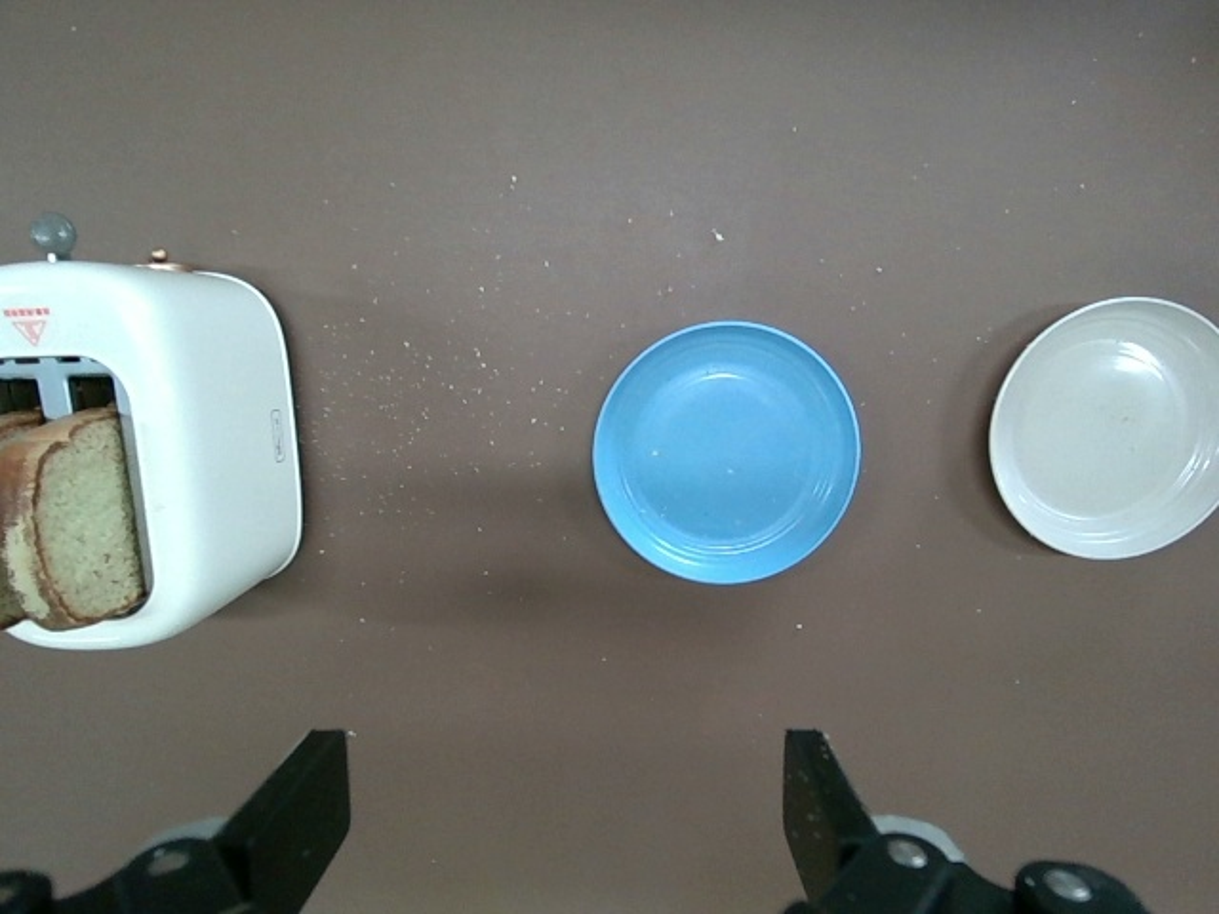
### Relative to the bread slice at pixel [69, 543], tell me if the blue plate at pixel [726, 442] is right or left in the image.
Right

### Compared with the blue plate at pixel [726, 442], which side is the toaster at pixel [176, 343] on in the image, left or right?
Left

### Does the blue plate at pixel [726, 442] measure narrower than 320 millimetres?
Yes

### If the robot picked up the bread slice at pixel [69, 543] and set it down at the blue plate at pixel [726, 442], would the object move farther from the camera or closer to the camera?
Farther

